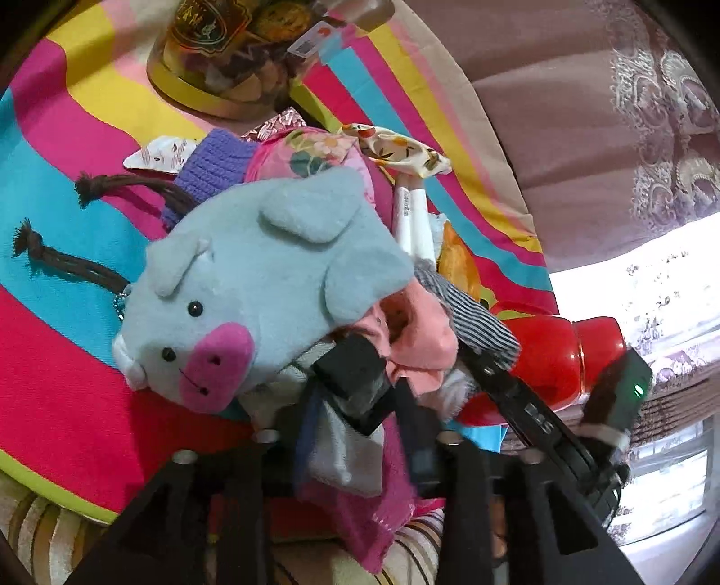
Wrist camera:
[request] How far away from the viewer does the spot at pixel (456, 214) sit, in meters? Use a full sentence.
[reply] The z-distance from the camera to the spot at pixel (456, 214) is 0.506 meters.
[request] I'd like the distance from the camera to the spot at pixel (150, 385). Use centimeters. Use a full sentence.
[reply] Measured from the camera, the spot at pixel (150, 385) is 8.1 centimeters away.
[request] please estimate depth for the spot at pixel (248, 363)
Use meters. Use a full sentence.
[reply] Relative to the camera, the spot at pixel (248, 363) sits at a depth of 0.089 meters.
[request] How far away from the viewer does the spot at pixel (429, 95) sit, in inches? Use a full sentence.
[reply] The camera is separated from the spot at pixel (429, 95) by 14.1 inches.
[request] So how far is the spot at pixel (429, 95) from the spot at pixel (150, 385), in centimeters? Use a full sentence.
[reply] Between the spot at pixel (429, 95) and the spot at pixel (150, 385), the distance is 52.2 centimeters.
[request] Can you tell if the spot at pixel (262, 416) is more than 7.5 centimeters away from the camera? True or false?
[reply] true
